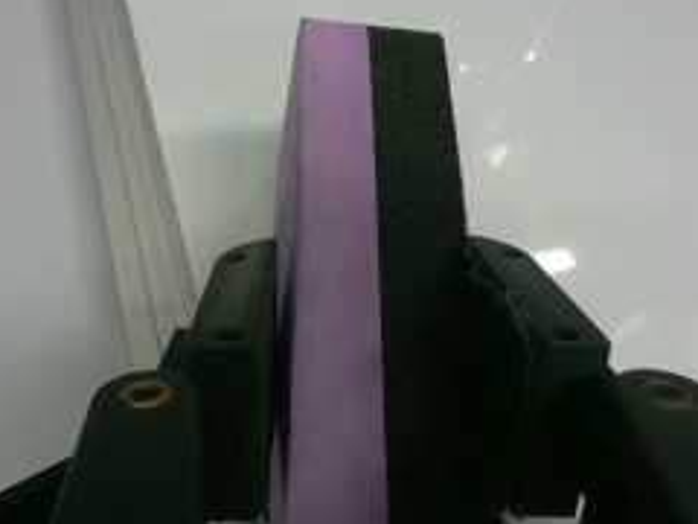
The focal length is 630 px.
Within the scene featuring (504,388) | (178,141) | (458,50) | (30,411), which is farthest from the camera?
(458,50)

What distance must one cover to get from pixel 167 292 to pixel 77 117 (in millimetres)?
65

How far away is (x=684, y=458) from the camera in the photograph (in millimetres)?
63

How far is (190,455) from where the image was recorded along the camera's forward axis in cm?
6.1

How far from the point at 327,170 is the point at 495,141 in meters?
0.097

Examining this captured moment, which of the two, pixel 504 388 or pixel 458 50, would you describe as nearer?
pixel 504 388

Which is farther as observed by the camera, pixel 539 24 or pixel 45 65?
pixel 539 24

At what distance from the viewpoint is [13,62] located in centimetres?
17.8

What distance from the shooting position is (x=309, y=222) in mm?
92

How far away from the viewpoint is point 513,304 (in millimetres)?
80

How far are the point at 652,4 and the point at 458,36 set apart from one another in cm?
7.3

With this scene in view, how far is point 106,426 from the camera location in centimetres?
6.4

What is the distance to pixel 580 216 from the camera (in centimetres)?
17.2

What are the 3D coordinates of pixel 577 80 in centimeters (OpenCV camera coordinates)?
(6.9, -5.5, 19.8)

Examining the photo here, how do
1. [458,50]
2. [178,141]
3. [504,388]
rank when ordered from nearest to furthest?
[504,388] < [178,141] < [458,50]

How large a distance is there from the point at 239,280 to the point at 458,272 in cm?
3.2

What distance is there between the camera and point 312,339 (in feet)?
0.275

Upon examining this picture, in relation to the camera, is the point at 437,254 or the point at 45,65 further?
the point at 45,65

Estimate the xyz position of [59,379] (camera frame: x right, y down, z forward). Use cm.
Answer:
(-6.5, 2.6, 13.7)

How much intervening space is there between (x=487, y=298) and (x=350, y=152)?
1.25 inches

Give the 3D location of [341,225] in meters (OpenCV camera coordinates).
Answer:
(-0.001, -0.005, 0.093)

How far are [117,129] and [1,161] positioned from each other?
3.2 centimetres

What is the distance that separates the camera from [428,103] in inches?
4.39
